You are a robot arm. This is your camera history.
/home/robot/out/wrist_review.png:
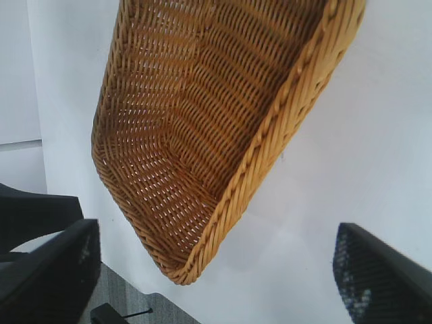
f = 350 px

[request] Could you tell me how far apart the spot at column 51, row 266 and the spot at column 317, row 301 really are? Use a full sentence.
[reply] Going straight from the spot at column 51, row 266 to the spot at column 317, row 301 covers 259 mm.
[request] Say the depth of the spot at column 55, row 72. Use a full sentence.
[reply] Seen from the camera, the spot at column 55, row 72 lies at a depth of 621 mm.
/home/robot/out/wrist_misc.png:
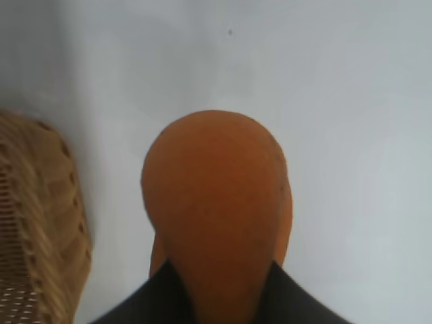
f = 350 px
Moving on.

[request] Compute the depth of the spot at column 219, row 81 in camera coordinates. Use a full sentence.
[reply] The spot at column 219, row 81 lies at roughly 254 mm from the camera.
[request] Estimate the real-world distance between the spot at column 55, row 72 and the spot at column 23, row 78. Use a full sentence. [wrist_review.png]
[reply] The Euclidean distance from the spot at column 55, row 72 to the spot at column 23, row 78 measures 123 mm.
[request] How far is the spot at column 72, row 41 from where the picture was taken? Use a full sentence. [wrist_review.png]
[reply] The spot at column 72, row 41 sits 549 mm from the camera.
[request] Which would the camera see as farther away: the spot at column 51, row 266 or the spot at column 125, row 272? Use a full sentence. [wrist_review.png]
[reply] For the spot at column 51, row 266 versus the spot at column 125, row 272, the deeper object is the spot at column 125, row 272.
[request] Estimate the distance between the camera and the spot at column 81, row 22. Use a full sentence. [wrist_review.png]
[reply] Seen from the camera, the spot at column 81, row 22 lies at a depth of 512 mm.
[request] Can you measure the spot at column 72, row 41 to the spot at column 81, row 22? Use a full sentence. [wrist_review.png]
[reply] The distance of the spot at column 72, row 41 from the spot at column 81, row 22 is about 51 mm.
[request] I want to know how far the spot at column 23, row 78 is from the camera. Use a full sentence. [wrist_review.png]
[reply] The estimated depth of the spot at column 23, row 78 from the camera is 696 mm.
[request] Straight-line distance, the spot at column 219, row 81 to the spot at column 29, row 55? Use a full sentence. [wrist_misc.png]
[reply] The spot at column 219, row 81 and the spot at column 29, row 55 are 143 mm apart.
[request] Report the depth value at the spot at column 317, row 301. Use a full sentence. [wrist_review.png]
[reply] The spot at column 317, row 301 appears at a camera distance of 295 mm.
